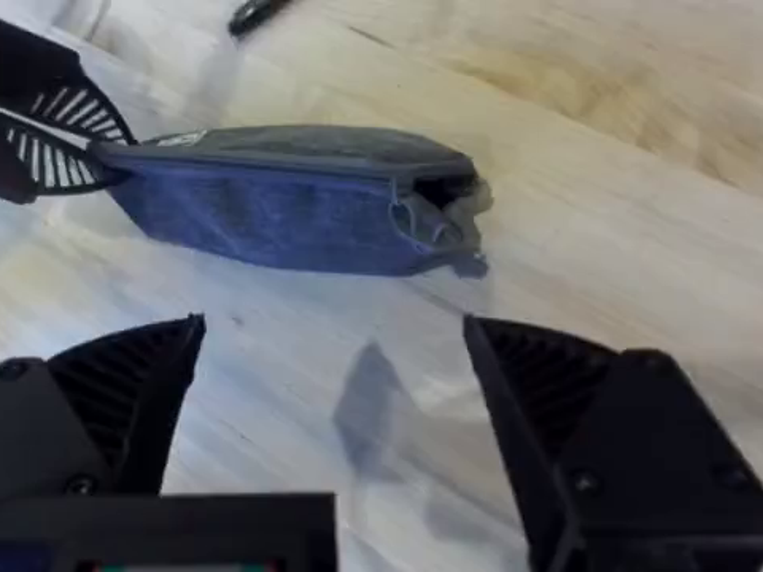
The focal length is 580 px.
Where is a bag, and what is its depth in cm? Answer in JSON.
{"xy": [298, 197], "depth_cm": 30.4}
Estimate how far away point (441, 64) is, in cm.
37.3
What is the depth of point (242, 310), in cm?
39.3
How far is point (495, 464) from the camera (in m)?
0.335
